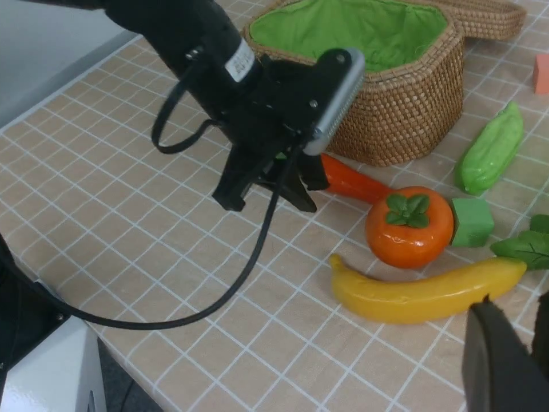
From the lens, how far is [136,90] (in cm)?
90.2

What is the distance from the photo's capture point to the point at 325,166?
0.585 m

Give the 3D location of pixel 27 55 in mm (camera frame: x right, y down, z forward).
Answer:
(-510, -311, 1127)

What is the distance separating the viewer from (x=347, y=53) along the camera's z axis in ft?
1.224

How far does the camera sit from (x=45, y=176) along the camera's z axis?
79.8cm

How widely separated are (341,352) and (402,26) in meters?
0.415

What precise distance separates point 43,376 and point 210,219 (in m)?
0.242

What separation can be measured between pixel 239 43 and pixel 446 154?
329 mm

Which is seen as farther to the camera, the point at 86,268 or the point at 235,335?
the point at 86,268

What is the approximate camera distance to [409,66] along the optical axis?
0.526 metres

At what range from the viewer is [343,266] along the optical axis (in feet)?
1.715

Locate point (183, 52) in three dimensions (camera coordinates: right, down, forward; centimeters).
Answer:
(-6.2, -10.5, 36.5)

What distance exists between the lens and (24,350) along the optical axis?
0.573m

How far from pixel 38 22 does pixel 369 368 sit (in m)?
1.037

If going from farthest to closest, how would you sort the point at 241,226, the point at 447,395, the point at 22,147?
1. the point at 22,147
2. the point at 241,226
3. the point at 447,395

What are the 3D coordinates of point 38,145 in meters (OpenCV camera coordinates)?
(-0.374, -0.097, 0.862)

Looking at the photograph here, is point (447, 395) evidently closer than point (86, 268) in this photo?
Yes

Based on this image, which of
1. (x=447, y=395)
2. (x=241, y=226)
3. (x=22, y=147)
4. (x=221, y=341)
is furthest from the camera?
(x=22, y=147)

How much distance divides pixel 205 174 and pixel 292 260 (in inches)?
8.07

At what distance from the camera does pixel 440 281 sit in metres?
0.461

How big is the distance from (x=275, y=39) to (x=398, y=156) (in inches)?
8.89

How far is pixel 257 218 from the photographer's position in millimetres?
621

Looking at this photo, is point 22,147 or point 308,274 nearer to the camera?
point 308,274
